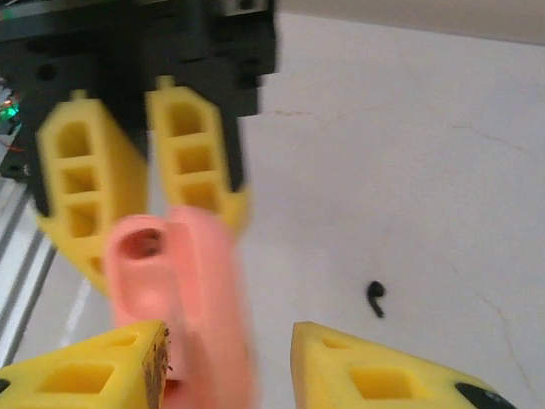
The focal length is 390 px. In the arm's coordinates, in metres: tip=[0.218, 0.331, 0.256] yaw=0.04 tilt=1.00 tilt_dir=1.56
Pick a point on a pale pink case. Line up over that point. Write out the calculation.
Pale pink case: pixel (172, 269)
Going straight down, the gripper lands at: (230, 340)
Error right in the image: about -0.015 m
Error up in the image: about 0.018 m
Image right, in the arm's axes = (cos(yaw), sin(yaw)) = (cos(0.04), sin(0.04)) = (0.999, 0.040)
Image up, in the arm's axes = (-sin(yaw), cos(yaw)) = (-0.040, 0.999)
Move = error right * image right + error up * image up = -0.015 * (0.999, 0.040) + 0.018 * (-0.040, 0.999) = (-0.016, 0.017) m
Goal = tip + move = (0.218, 0.331) + (-0.016, 0.017) = (0.202, 0.348) m
Length of the move = sqrt((-0.016)^2 + 0.017^2) = 0.023 m
Lined up before moving (within 0.02 m)? 0.023 >= 0.02, so no
